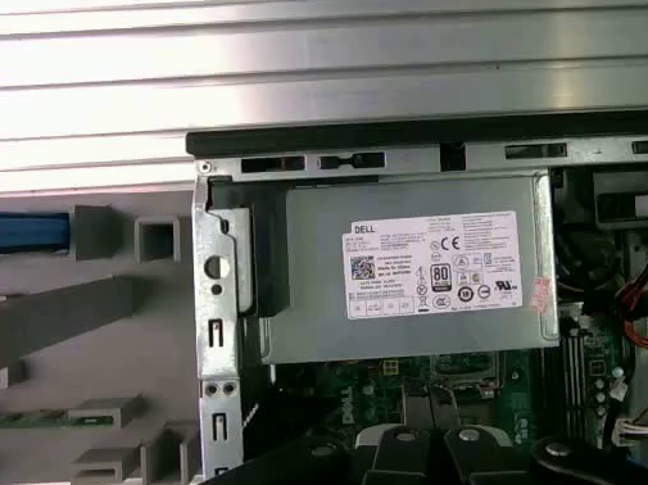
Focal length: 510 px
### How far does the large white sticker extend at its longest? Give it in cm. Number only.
7.8

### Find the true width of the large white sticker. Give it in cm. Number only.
4.2

